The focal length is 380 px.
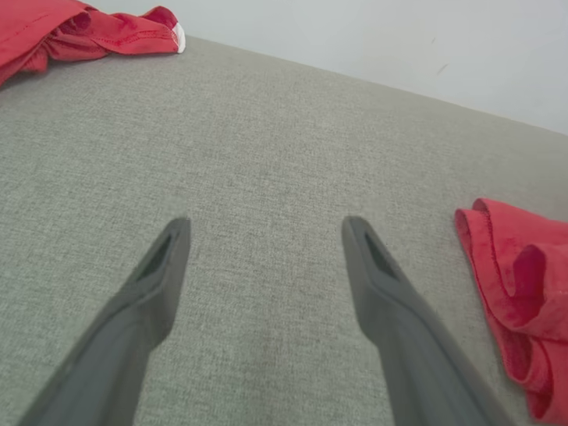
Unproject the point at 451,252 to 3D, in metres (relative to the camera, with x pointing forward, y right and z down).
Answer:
(0.228, 0.099, 0.023)

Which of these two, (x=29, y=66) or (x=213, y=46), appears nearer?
(x=29, y=66)

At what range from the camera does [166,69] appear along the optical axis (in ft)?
1.042

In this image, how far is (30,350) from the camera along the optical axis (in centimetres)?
13.9

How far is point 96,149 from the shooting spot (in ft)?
0.709

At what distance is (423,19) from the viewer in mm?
564

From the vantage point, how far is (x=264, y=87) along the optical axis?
13.12 inches

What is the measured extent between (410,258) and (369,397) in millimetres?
85

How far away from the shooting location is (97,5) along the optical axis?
0.547 meters

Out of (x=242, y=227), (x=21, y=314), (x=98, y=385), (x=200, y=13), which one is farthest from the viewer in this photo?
(x=200, y=13)

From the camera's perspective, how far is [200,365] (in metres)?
0.151

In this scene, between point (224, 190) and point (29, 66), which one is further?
point (29, 66)

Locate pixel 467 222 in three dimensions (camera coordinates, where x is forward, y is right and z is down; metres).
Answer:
(0.234, 0.111, 0.006)

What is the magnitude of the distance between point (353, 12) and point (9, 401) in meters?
0.598

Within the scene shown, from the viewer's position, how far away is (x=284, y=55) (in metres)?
0.594

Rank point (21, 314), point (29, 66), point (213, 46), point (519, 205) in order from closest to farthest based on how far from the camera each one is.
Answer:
1. point (21, 314)
2. point (29, 66)
3. point (519, 205)
4. point (213, 46)

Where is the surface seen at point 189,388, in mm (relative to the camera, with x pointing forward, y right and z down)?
(145, -37, 69)

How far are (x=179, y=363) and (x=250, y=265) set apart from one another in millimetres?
57

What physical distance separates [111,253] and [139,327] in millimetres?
110

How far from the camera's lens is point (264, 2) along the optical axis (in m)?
0.549

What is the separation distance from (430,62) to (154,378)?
61.4 centimetres

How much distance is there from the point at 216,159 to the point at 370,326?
0.173 metres

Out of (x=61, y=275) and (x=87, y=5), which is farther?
(x=87, y=5)
